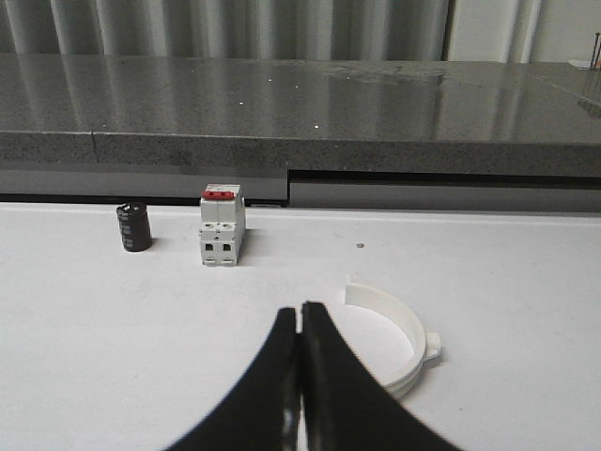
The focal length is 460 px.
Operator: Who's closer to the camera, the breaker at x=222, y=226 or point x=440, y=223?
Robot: breaker at x=222, y=226
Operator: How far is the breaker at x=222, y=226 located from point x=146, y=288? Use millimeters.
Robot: 91
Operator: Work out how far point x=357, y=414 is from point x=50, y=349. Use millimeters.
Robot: 369
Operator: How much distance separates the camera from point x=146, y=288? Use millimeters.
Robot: 439
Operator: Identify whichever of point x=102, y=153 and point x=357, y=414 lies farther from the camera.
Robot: point x=102, y=153
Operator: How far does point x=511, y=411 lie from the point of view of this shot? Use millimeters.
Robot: 318
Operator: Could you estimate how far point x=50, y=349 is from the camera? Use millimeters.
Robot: 367
